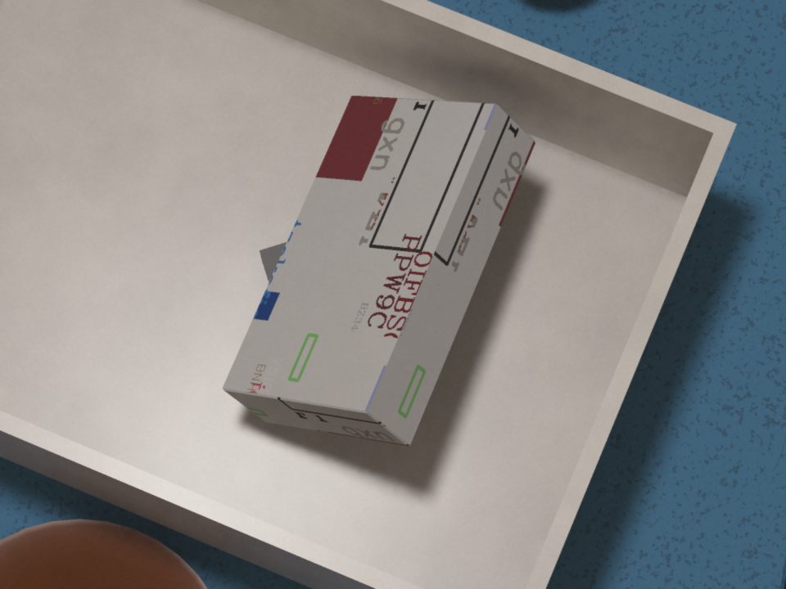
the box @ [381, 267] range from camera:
4.1 feet
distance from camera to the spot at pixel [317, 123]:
4.5 feet
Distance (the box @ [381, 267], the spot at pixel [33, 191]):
0.7 feet
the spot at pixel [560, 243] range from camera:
4.4 feet
